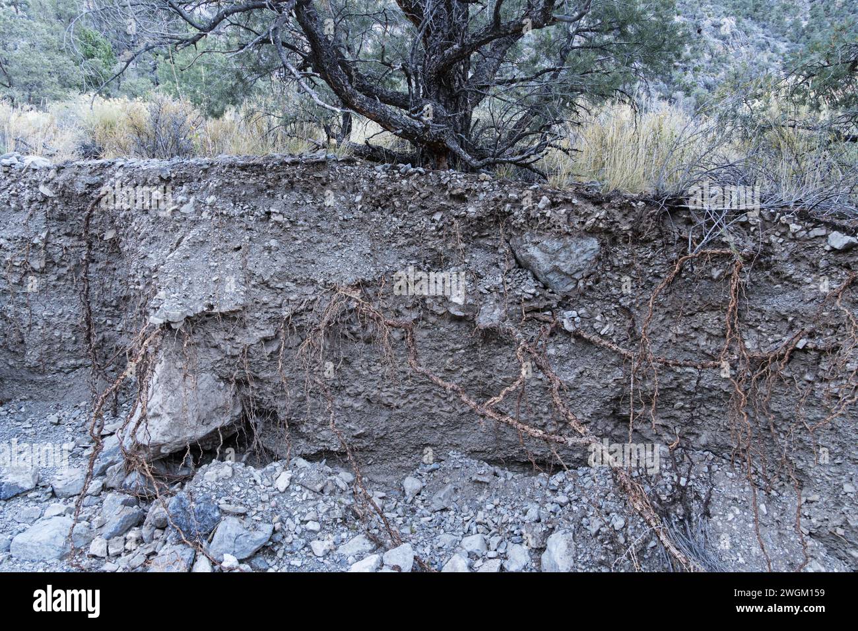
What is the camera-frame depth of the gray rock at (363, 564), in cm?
276.0
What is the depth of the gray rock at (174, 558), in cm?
270.5
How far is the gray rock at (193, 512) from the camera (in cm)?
284.8
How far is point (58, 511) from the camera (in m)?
3.096
